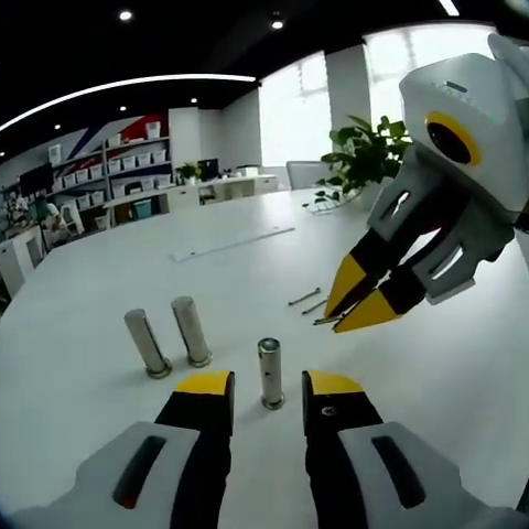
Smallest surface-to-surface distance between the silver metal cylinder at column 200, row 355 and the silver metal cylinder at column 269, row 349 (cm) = 6
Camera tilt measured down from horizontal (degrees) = 24
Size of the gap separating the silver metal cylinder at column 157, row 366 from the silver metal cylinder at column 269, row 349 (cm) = 9
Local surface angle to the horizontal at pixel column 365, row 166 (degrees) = 82
